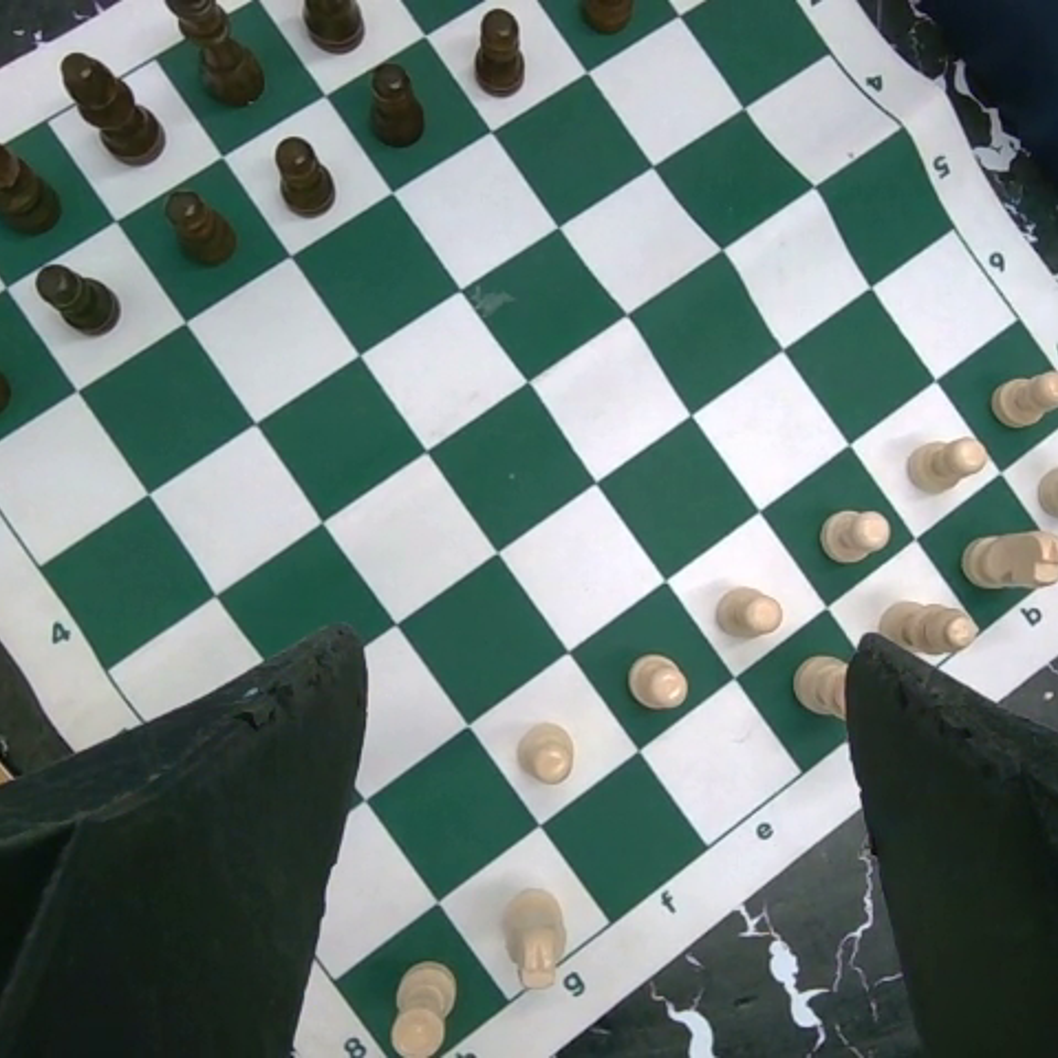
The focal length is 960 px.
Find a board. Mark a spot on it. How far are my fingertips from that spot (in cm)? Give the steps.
Where the fingertips would meet: pixel (602, 652), depth ≈ 14.9 cm
Board: pixel (428, 497), depth ≈ 28.8 cm
Ahead = object depth - fingertip depth = 28.8 - 14.9 = 13.9 cm
Right of the fingertips ≈ -5.5 cm
Down from the fingertips ≈ -3.0 cm
Distance = √(ahead² + right² + down²) = √(13.9² + (-5.5)² + (-3.0)²) = 15.2 cm
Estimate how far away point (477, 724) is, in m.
0.285
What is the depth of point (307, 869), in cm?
12.1
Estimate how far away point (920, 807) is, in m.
0.112
